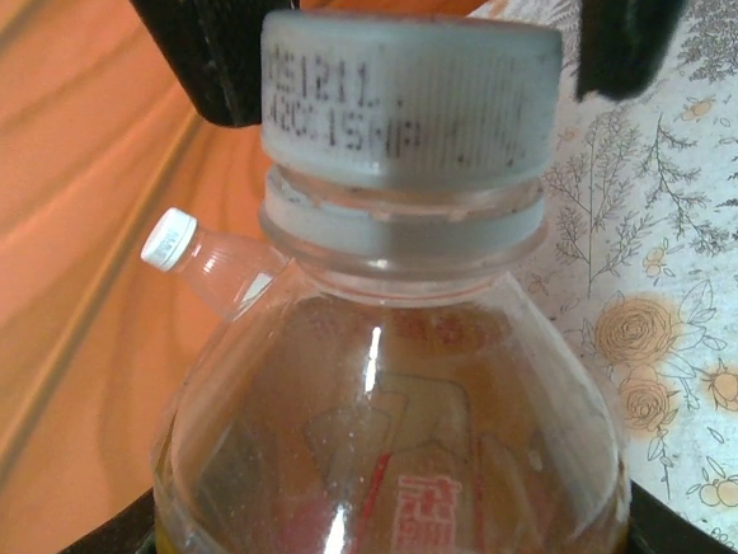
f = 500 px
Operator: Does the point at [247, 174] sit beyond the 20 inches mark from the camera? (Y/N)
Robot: Y
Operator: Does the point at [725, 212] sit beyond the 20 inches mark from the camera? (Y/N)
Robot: N
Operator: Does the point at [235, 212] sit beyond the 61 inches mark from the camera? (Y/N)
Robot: N
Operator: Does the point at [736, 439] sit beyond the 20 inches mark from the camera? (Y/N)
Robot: N
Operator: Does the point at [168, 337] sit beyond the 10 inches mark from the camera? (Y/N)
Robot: Y
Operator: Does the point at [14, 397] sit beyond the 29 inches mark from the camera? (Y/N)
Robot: N
